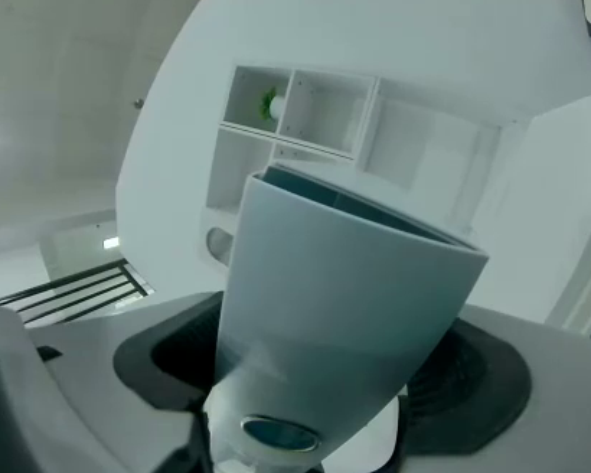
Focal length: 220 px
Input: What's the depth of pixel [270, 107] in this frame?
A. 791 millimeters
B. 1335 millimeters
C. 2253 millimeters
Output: A
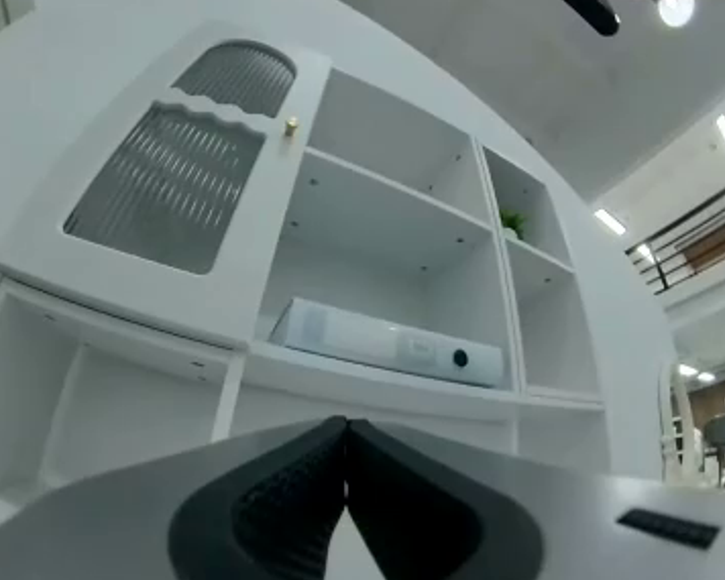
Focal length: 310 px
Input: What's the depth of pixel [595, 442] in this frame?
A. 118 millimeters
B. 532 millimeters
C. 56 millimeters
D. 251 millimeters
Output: B
